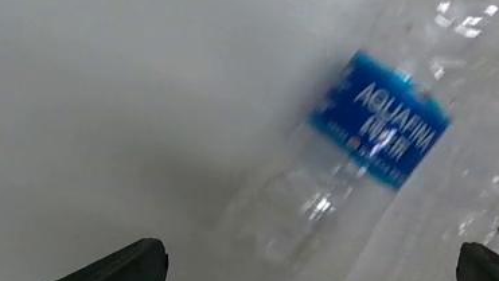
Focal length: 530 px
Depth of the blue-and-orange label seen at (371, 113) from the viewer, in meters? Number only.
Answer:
0.226
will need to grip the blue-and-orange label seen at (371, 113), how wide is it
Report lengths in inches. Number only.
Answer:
2.0
